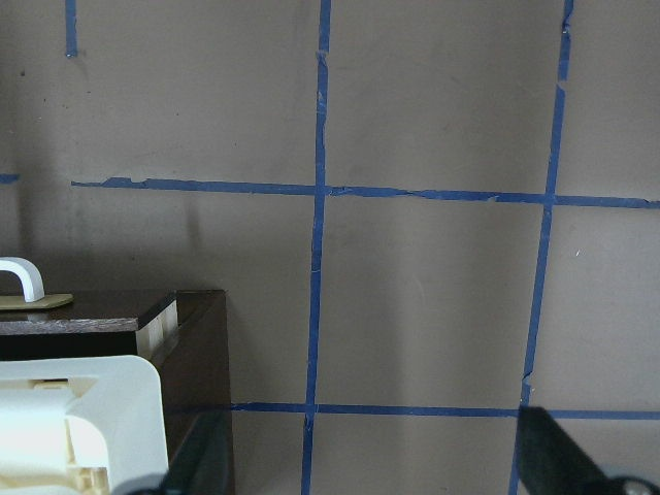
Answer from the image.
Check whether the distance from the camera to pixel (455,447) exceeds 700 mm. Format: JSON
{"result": false}
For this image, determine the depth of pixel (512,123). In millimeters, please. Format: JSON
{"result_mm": 483}
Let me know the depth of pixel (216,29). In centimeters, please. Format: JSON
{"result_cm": 46.2}
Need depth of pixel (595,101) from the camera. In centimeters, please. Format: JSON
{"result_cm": 48.1}
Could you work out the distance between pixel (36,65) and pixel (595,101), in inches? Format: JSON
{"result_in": 21.8}
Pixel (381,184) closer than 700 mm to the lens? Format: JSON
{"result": true}
